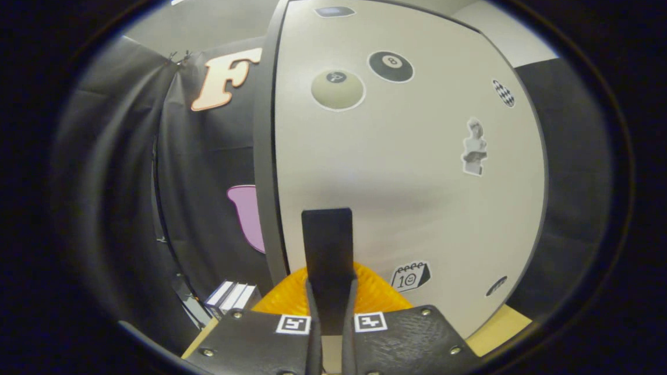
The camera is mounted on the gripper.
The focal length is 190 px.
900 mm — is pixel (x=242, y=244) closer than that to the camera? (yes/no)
Yes
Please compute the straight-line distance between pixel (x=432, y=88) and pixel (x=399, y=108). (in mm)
51 mm
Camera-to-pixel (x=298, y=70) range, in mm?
131 mm
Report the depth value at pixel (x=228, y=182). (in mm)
553 mm
